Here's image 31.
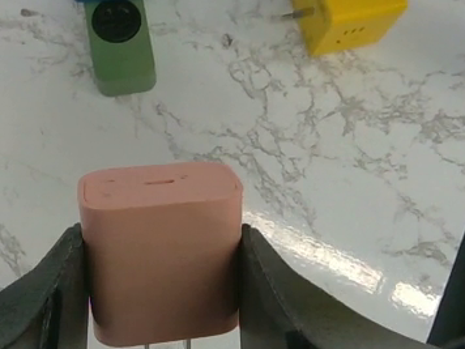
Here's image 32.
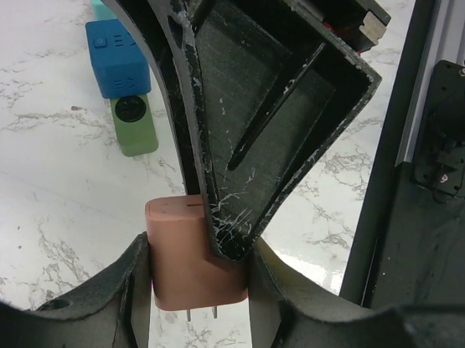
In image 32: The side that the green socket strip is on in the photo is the left.
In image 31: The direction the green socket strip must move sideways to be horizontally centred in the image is right.
